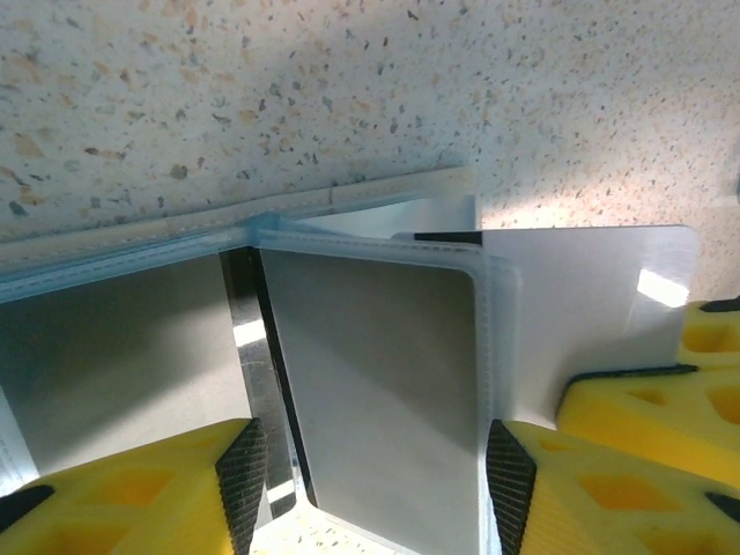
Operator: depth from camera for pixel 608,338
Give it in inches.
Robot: I'd estimate 3.5 in.
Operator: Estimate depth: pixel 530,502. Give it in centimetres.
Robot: 7.0 cm, roughly.
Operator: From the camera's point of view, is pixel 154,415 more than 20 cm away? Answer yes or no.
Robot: no
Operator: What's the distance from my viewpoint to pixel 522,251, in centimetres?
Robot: Somewhere near 8.3 cm.
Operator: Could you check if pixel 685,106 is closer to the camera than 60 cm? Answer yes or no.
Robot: yes
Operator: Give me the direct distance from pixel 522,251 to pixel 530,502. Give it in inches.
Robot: approx 1.7 in
